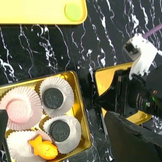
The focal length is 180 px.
**Question:** How much farther forward along the tool axis is the gold metal tin located at [77, 110] than the fingertips?
**Answer:** 14 cm

**Question:** Is the gold metal tin located at [77, 110] on the gripper's right or left side?
**Answer:** Right

